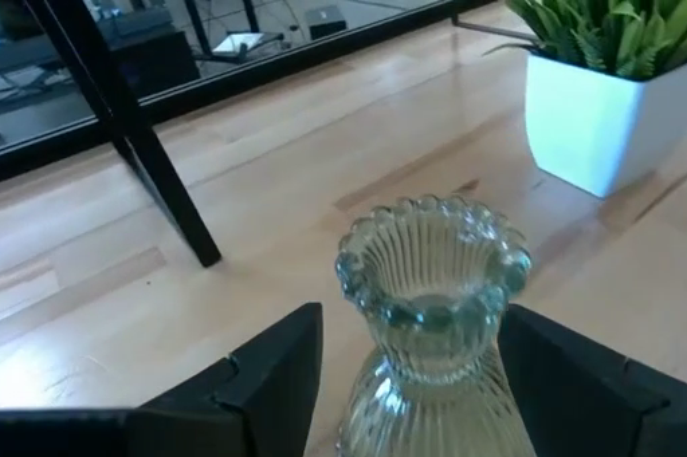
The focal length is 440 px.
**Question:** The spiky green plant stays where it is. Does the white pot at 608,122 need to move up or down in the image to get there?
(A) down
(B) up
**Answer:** (B)

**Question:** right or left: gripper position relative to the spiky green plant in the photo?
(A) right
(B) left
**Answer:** (B)

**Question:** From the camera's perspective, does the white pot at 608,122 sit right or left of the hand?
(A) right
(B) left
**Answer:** (A)

